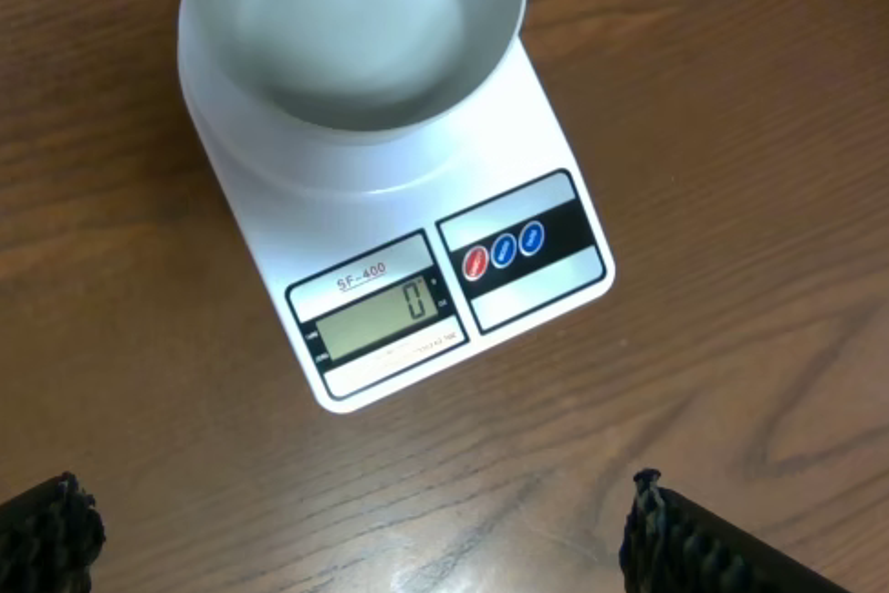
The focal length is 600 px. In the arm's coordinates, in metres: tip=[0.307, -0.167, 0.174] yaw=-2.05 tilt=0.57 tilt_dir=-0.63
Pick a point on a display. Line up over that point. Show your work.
Display: at (400, 307)
Where the gripper would land: (325, 423)
Gap right in the picture ≈ 0.031 m
Gap up in the picture ≈ 0.052 m
Picture right, in the arm's axes = (cos(yaw), sin(yaw)) = (cos(-2.05), sin(-2.05)) = (-0.461, -0.887)
Picture up, in the arm's axes = (-sin(yaw), cos(yaw)) = (0.887, -0.461)
Move = gap right × picture right + gap up × picture up = 0.031 × (-0.461, -0.887) + 0.052 × (0.887, -0.461) = (0.032, -0.051) m
Goal = tip + move = (0.307, -0.167) + (0.032, -0.051) = (0.339, -0.218) m
Distance to move = √(0.032² + (-0.051)²) = 0.060 m
Lined up before moving (within 0.02 m)? 0.060 ≥ 0.02, so no
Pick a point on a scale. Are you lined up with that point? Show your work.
Scale: at (424, 236)
Where the gripper would land: (325, 423)
Gap right in the picture ≈ 0.042 m
Gap up in the picture ≈ 0.084 m
Picture right, in the arm's axes = (cos(yaw), sin(yaw)) = (cos(-2.05), sin(-2.05)) = (-0.461, -0.887)
Picture up, in the arm's axes = (-sin(yaw), cos(yaw)) = (0.887, -0.461)
Move = gap right × picture right + gap up × picture up = 0.042 × (-0.461, -0.887) + 0.084 × (0.887, -0.461) = (0.055, -0.076) m
Goal = tip + move = (0.307, -0.167) + (0.055, -0.076) = (0.362, -0.243) m
Distance to move = √(0.055² + (-0.076)²) = 0.094 m
Lined up (within 0.02 m)? 0.094 ≥ 0.02, so no
